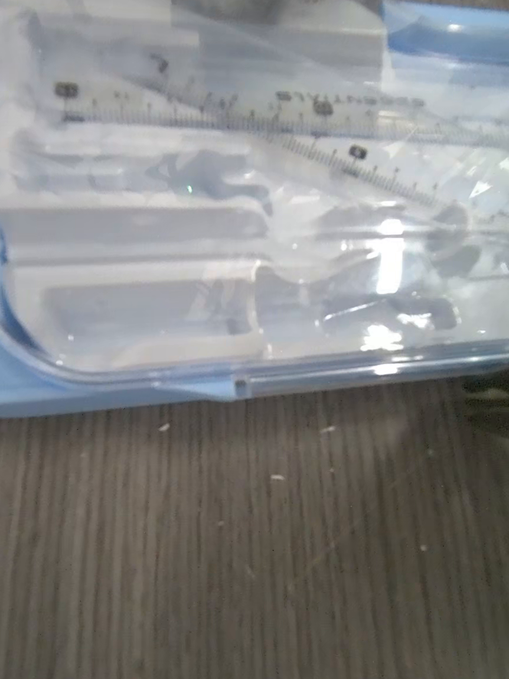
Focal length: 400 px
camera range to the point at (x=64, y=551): 7.0 centimetres.
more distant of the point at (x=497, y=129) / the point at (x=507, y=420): The point at (x=497, y=129).
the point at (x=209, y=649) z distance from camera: 6.5 centimetres.
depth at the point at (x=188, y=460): 8.1 centimetres.
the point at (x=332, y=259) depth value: 9.1 centimetres.
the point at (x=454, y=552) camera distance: 7.9 centimetres.
